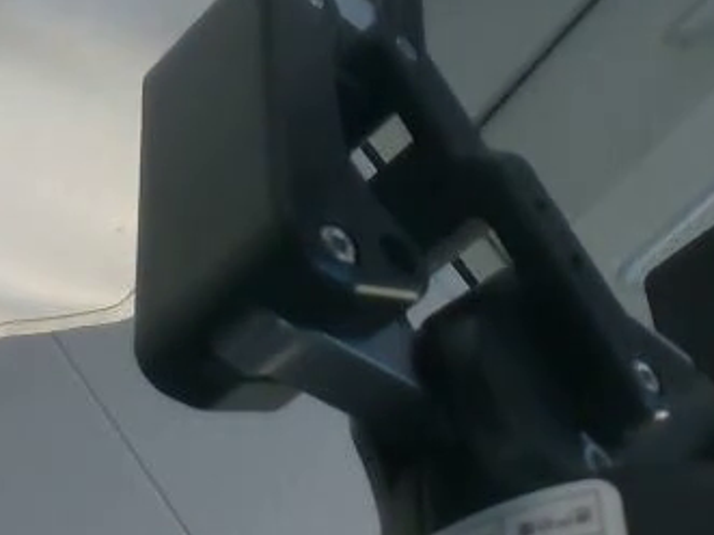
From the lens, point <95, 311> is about 706 millimetres away.
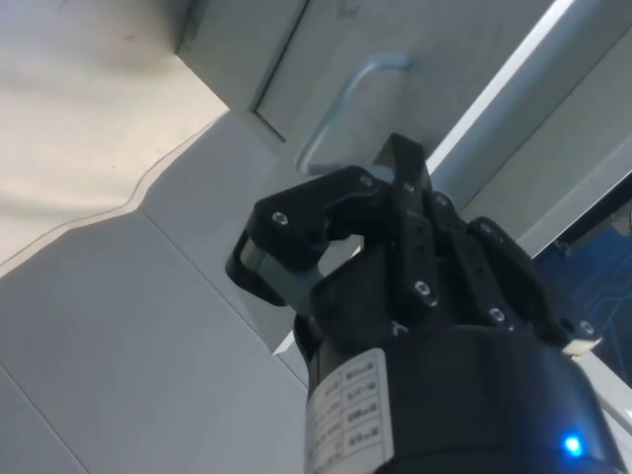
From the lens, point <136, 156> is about 628 millimetres away.
